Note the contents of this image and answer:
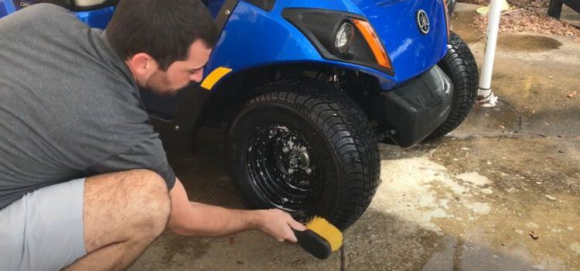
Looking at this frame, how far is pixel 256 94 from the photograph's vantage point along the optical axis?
226 cm

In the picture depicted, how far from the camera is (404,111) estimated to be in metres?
2.25

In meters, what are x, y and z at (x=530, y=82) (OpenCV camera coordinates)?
(1.76, -0.39, 4.07)

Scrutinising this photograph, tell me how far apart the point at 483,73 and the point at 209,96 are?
6.91 ft

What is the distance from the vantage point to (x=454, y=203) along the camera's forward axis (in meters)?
2.63

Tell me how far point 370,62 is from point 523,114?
6.29 feet

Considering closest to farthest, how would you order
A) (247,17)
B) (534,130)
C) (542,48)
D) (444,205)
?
1. (247,17)
2. (444,205)
3. (534,130)
4. (542,48)

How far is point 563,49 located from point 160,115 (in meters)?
3.78

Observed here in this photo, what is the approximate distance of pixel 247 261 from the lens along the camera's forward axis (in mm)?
2283

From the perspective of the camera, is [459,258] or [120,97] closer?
[120,97]

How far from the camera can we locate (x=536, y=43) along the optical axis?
4.99 metres

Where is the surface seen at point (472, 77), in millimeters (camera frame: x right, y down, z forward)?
(950, -304, 2906)

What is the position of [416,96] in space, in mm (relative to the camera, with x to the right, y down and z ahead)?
(523, -162, 2307)

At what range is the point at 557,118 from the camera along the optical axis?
3.50m

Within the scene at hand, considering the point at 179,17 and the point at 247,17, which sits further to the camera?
the point at 247,17

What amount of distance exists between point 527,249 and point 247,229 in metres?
1.17

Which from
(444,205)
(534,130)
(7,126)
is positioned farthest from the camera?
(534,130)

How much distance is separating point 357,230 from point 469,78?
1.05 meters

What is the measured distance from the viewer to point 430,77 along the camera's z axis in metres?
2.44

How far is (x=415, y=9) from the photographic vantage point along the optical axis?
7.57 ft

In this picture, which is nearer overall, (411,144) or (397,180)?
(411,144)

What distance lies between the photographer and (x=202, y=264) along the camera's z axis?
2.27 metres

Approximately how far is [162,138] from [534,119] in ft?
7.63
